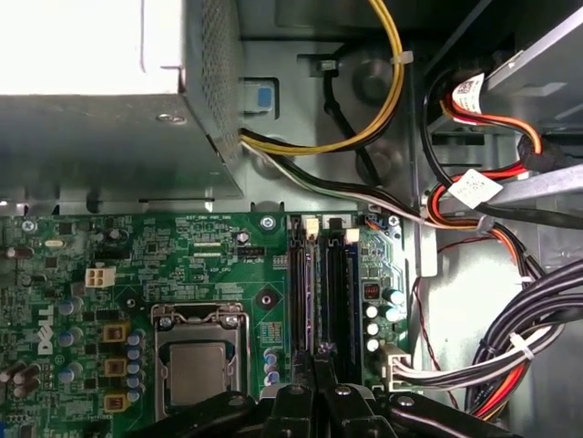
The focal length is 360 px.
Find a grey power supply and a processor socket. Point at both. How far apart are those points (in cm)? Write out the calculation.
Grey power supply: pixel (91, 119), depth ≈ 7.6 cm
Processor socket: pixel (196, 374), depth ≈ 19.4 cm
Gap across the image ≈ 10.4 cm
Depth gap = 19.4 − 7.6 = 11.8 cm
Straight-line distance = √(gap across the image² + depth gap²) = √(10.4² + 11.8²) = 15.7 cm
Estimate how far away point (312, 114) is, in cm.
22.3
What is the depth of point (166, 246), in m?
0.203
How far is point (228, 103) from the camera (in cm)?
13.9
